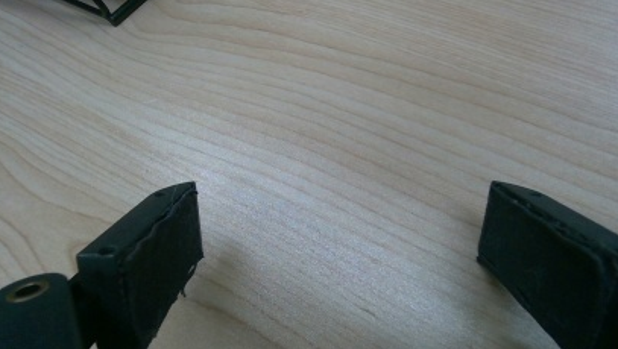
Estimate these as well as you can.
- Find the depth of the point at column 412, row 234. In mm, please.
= 103
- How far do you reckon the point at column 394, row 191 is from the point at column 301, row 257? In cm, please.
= 3.7
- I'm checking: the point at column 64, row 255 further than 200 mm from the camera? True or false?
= False.
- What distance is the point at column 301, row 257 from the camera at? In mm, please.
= 103
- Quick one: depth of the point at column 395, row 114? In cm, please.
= 12.4
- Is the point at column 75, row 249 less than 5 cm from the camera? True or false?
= False.
